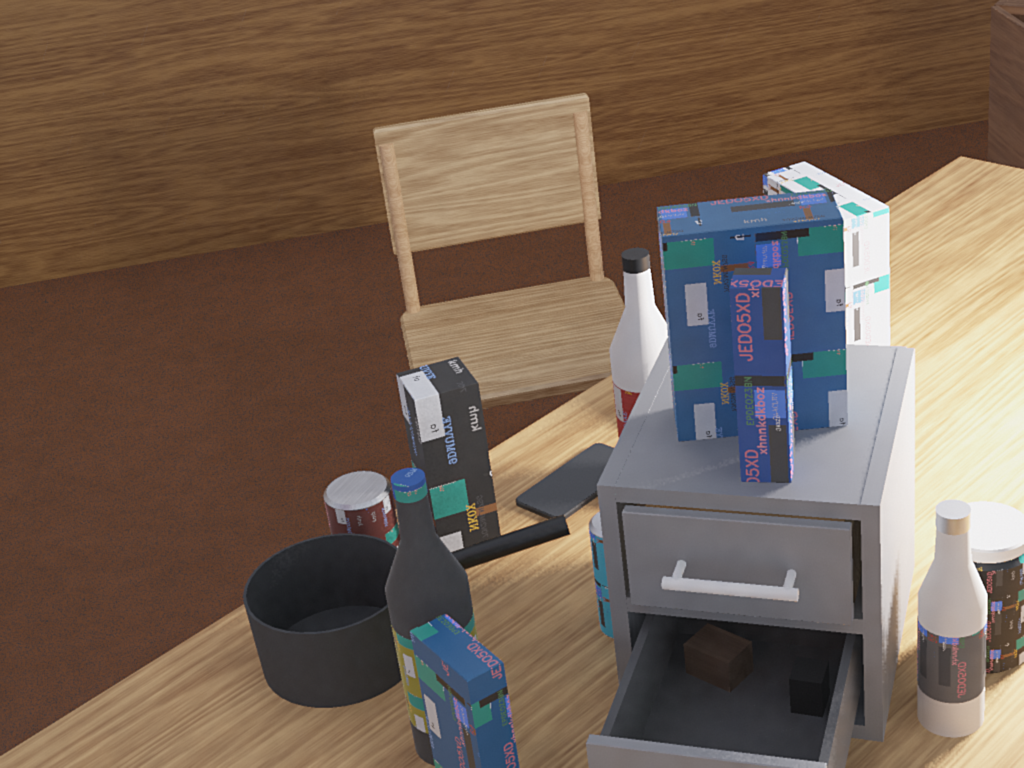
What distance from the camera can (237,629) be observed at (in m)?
1.794

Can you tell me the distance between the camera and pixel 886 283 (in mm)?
1914

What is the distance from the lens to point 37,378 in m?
4.328

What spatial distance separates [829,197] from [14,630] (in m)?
2.390

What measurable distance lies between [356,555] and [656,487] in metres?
0.430

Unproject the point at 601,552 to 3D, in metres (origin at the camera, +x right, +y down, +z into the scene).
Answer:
(0.089, 0.167, 1.647)

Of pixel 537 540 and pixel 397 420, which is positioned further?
pixel 397 420

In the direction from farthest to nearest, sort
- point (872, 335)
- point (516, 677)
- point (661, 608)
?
point (872, 335)
point (516, 677)
point (661, 608)

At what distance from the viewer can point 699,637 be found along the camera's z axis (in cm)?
160.3

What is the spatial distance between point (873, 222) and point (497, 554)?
580 mm

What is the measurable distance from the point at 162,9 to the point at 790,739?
3.541 m

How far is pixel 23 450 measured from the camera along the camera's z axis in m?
4.003

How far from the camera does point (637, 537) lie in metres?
1.480

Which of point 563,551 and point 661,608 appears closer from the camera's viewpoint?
point 661,608

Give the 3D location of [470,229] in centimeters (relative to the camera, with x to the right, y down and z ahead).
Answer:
(-8.2, -30.7, 330.5)

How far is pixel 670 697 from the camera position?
1586 millimetres

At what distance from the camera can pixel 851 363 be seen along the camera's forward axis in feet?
5.295

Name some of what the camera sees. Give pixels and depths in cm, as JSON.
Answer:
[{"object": "block", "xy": [718, 657], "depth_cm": 157.4}, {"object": "box", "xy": [451, 450], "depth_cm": 178.6}]
